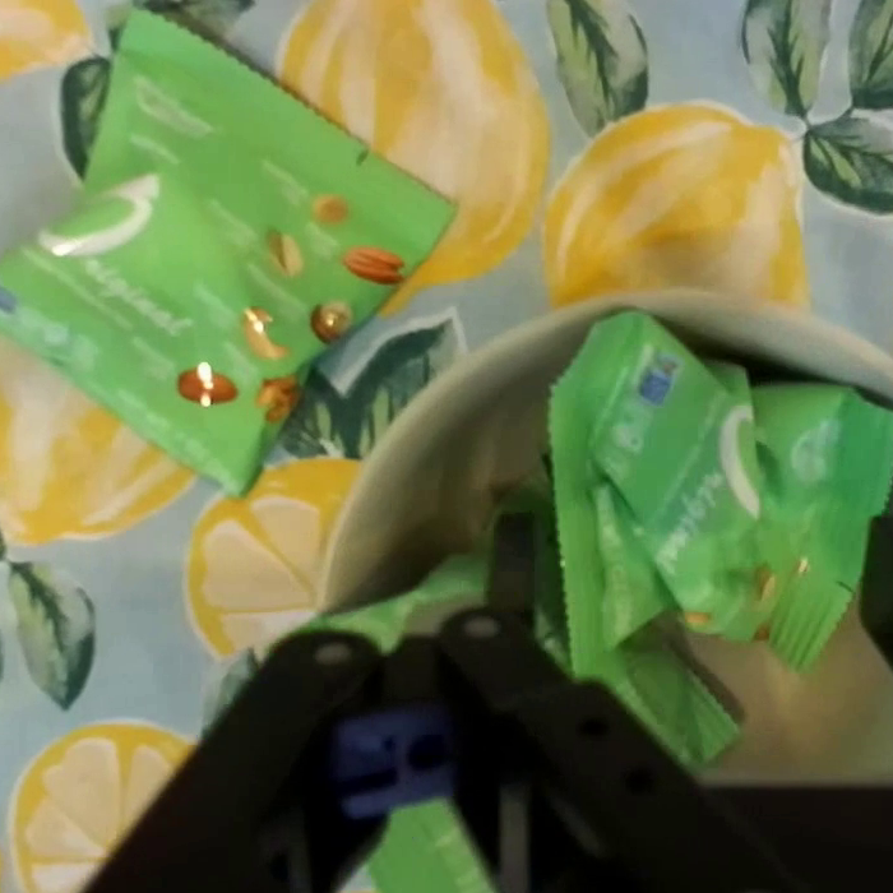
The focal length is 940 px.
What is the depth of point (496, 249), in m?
0.241
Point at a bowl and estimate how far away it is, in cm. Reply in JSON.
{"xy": [837, 729], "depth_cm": 22.9}
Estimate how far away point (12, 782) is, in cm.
26.9
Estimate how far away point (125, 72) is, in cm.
22.8
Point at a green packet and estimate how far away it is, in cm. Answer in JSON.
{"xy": [248, 231], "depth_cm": 22.9}
